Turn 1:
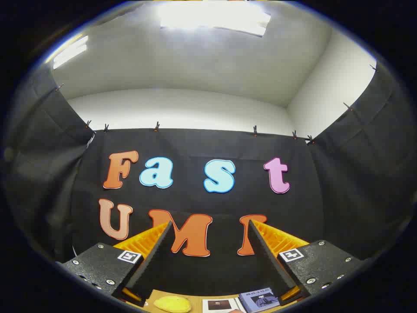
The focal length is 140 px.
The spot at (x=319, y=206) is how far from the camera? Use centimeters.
86.0cm
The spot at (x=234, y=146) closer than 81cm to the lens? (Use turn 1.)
no
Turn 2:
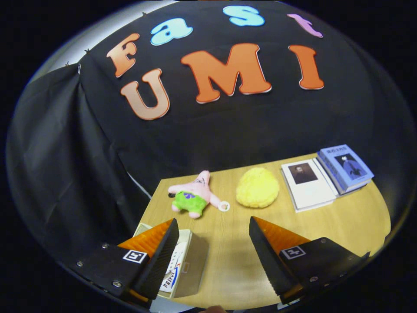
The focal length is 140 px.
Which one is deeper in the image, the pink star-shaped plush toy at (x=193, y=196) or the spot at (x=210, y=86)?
the spot at (x=210, y=86)
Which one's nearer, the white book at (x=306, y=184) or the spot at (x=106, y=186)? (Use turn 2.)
the white book at (x=306, y=184)
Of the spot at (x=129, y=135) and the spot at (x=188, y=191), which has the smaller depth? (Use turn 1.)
the spot at (x=188, y=191)
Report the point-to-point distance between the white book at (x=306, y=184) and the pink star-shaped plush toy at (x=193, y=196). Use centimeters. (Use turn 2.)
45.1cm
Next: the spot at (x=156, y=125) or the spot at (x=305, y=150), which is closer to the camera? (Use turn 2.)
the spot at (x=305, y=150)
